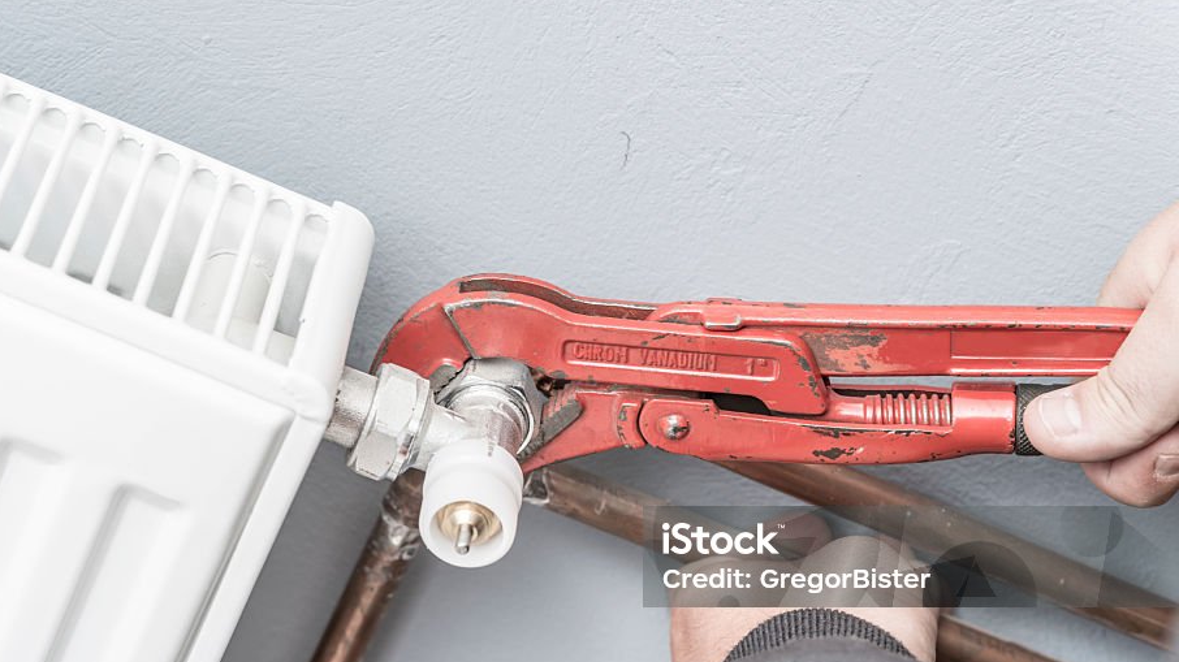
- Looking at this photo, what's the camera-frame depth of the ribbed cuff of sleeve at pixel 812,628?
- The ribbed cuff of sleeve at pixel 812,628 sits about 55.4 centimeters away.
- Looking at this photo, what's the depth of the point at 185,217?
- The point at 185,217 sits about 54.0 centimeters away.
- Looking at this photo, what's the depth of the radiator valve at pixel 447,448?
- The radiator valve at pixel 447,448 sits about 53.6 centimeters away.
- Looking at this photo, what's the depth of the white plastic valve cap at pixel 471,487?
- The white plastic valve cap at pixel 471,487 sits about 52.3 centimeters away.
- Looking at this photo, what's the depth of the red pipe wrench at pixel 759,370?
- The red pipe wrench at pixel 759,370 sits about 55.4 centimeters away.
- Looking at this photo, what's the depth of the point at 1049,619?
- The point at 1049,619 sits about 69.7 centimeters away.
